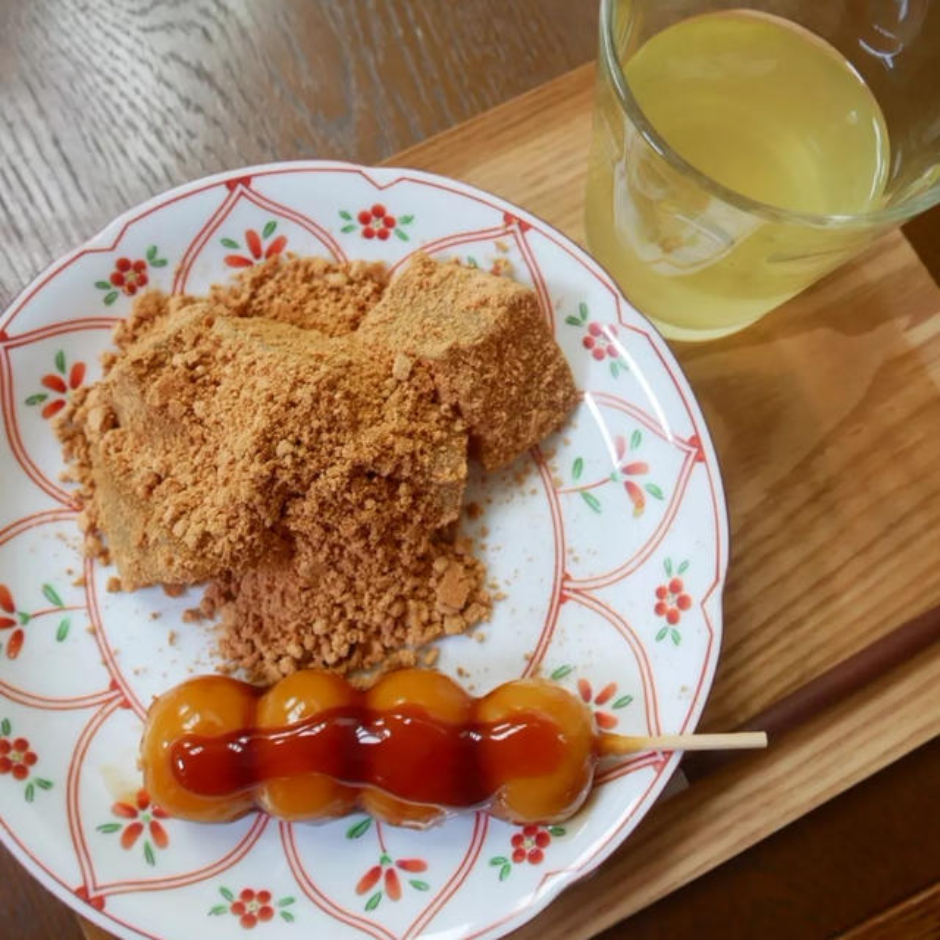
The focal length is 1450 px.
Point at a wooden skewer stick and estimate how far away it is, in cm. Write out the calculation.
Position in the image: (679, 742)
Endpoints: (598, 745), (765, 739)
Size in the image = √((765 − 598)² + (745 − 739)²) = 167 px
Actual size ≈ 3.5 cm
Distance from the camera = focal length × actual size / size in the image = 1450 × 3.5 / 167 = 30.4 cm
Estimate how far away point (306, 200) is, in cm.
33.5
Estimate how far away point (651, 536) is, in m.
0.32
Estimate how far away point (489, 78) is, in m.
0.37
